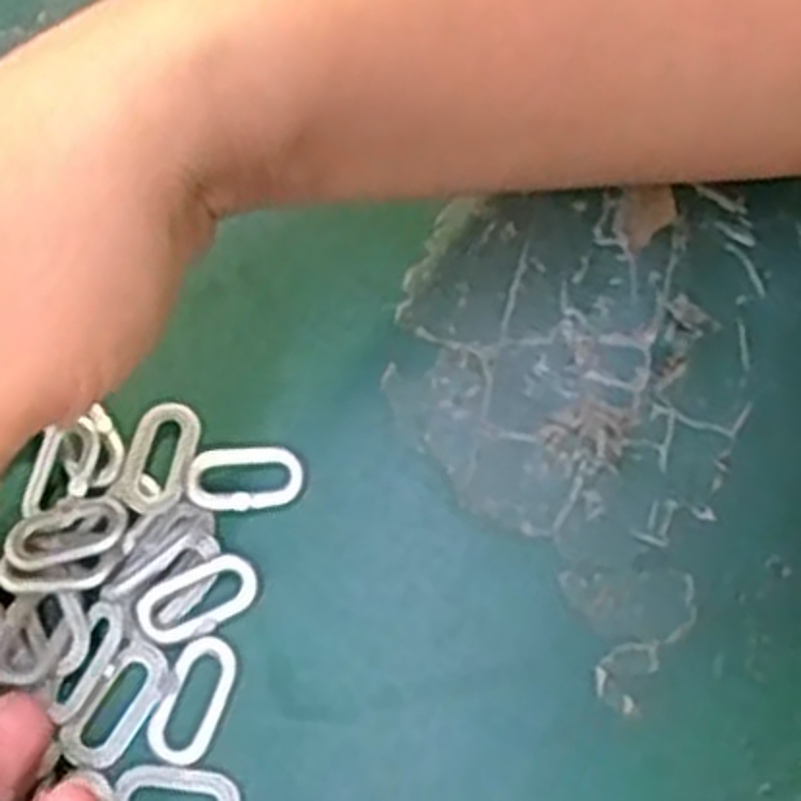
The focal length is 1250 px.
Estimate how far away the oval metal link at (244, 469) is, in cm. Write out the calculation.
Endpoints: (185, 482), (304, 478)
Physical size ≈ 2.7 cm
Apparent size = √((304 - 185)² + (482 - 478)²) = 119 px
Distance = focal length · physical size / apparent size = 1250 · 2.7 / 119 = 28.4 cm
